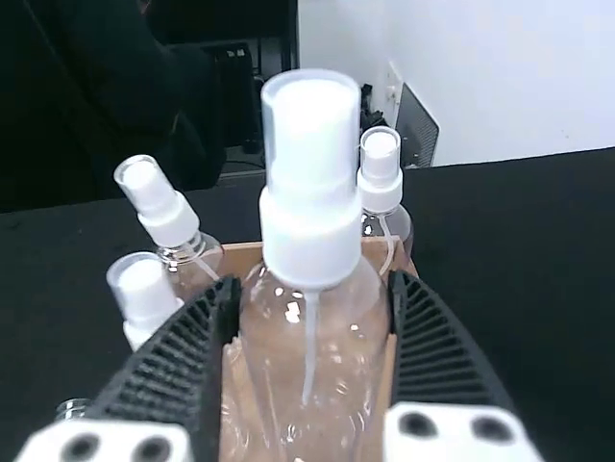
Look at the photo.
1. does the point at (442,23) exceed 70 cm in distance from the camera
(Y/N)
Y
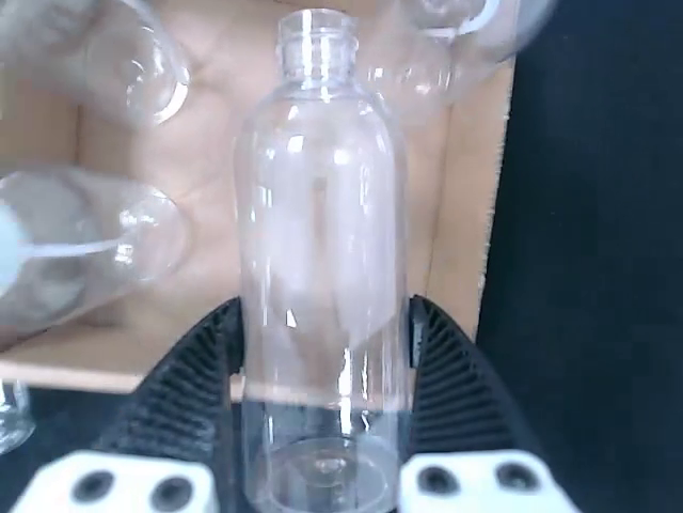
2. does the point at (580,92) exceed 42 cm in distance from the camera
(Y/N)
N
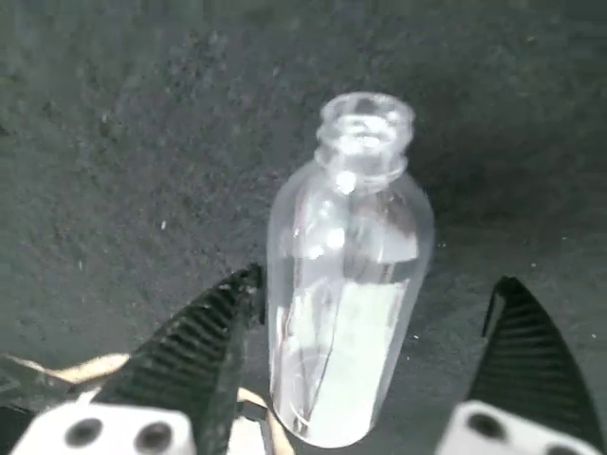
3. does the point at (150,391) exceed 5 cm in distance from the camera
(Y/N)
Y
